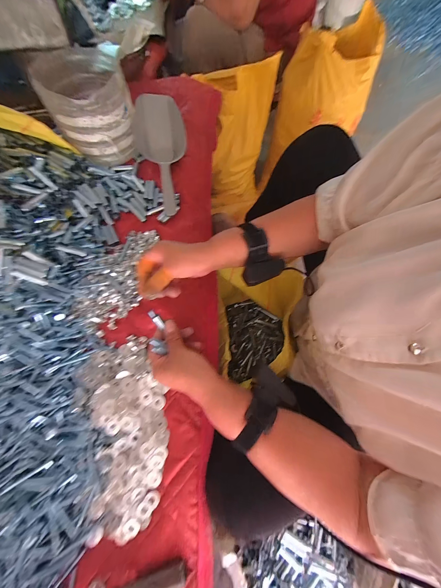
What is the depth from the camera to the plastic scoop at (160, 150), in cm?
48.3
